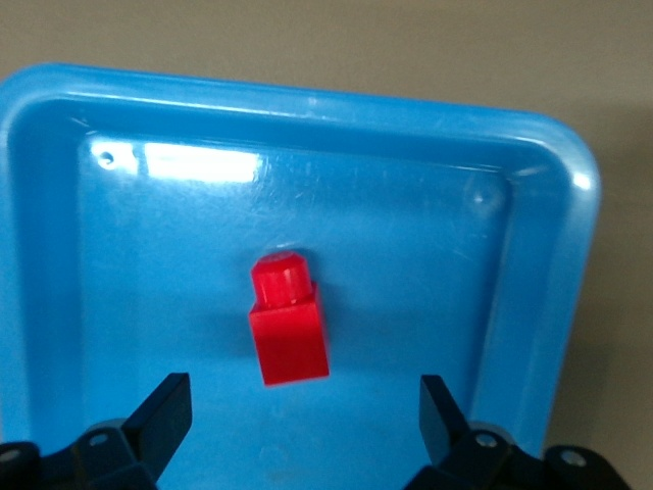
In the real world, how long is the red block? (Unit: cm) -> 6.0
Measure how far the red block at x=287, y=322 and the blue tray at x=441, y=218 are from each other. (Unit: cm) -> 9.1
Could you tell me whether the red block would fit into a gap 2 centimetres wide? -> No.
How far does the blue tray lie from the point of view of this shot? (Unit: cm) -> 19.8
